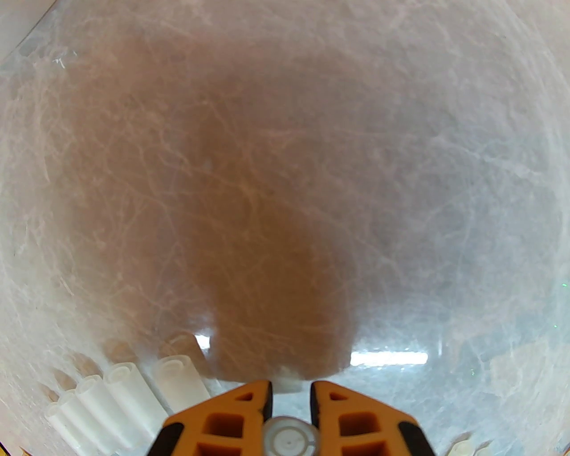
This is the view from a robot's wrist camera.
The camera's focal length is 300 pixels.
<question>From the camera, how far is the surface at (302, 303) (mm)?</question>
<answer>90mm</answer>
<question>Could you estimate how far the surface at (182, 140) is from the camera (mm)?</question>
<answer>77mm</answer>
<question>How far does the camera sit from the surface at (94, 422) (mm)?</question>
<answer>95mm</answer>
